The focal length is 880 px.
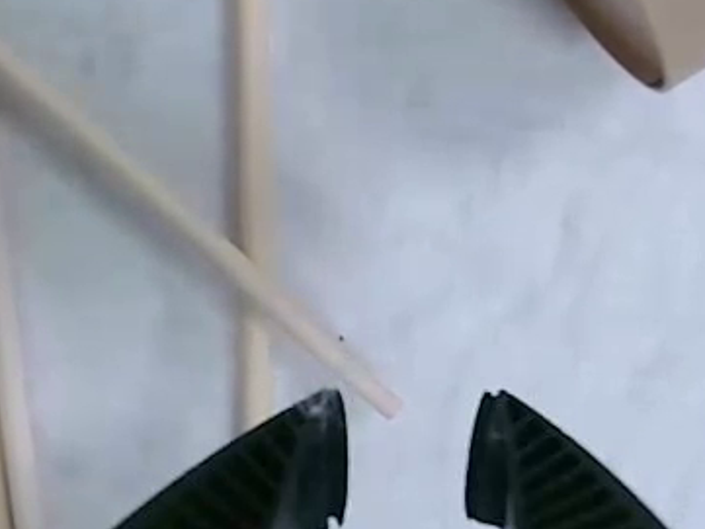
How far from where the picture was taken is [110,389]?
173 mm

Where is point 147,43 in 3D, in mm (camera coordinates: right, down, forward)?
(-37, -40, 166)

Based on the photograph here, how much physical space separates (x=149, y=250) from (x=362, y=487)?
0.063 metres

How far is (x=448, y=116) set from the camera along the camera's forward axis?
0.168 m

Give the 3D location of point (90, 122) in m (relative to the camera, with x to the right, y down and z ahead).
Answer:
(-0.048, -0.026, 0.167)

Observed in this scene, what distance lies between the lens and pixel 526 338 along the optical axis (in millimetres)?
173

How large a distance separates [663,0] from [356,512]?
11.1 centimetres

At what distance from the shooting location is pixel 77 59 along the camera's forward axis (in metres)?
0.166

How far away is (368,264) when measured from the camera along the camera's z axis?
0.171 meters

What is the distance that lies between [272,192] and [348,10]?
3.6cm

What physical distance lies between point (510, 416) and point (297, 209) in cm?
6.3

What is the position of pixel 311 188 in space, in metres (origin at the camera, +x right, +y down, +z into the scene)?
(-0.008, -0.014, 0.169)

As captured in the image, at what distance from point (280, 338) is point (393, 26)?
0.063 m

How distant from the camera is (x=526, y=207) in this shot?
0.558ft

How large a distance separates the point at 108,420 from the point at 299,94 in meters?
0.073

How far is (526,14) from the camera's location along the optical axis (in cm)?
16.6

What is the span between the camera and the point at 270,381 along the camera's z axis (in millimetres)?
173

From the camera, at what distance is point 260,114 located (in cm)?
16.7
